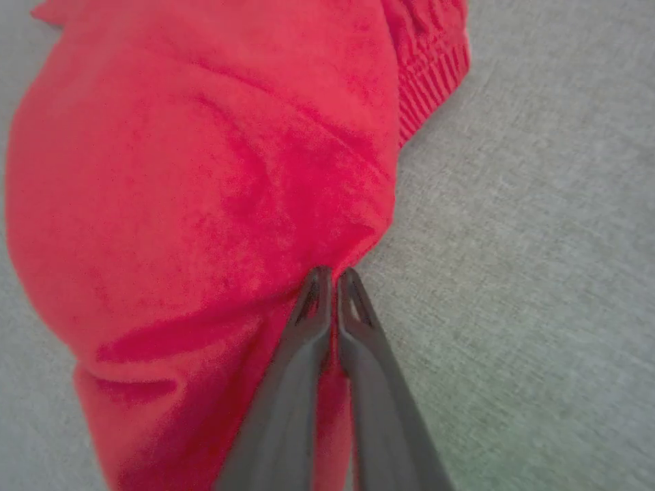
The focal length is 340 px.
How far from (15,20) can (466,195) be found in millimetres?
279

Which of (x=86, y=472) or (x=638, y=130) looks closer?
(x=638, y=130)

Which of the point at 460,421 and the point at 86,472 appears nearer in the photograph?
the point at 460,421

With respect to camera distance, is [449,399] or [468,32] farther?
[468,32]

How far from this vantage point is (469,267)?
107 mm

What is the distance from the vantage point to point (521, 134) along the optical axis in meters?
0.112

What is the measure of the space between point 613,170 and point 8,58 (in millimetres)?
299

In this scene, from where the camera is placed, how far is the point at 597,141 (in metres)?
0.107

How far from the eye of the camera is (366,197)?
11.2 cm

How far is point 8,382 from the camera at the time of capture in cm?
14.9

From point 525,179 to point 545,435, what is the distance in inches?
2.99

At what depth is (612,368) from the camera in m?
0.094

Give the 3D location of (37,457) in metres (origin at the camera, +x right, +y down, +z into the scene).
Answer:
(-0.129, 0.094, 0.141)

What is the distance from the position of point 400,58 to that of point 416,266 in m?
0.072

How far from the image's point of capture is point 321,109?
10.7 cm

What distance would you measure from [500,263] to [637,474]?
0.066 metres

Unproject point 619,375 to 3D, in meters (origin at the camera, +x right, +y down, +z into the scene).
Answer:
(0.081, 0.036, 0.093)

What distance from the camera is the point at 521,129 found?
113mm

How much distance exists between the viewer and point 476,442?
9.8cm

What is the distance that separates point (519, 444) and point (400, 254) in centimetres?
6.4

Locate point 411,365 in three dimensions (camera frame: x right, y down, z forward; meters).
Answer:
(0.026, 0.037, 0.105)
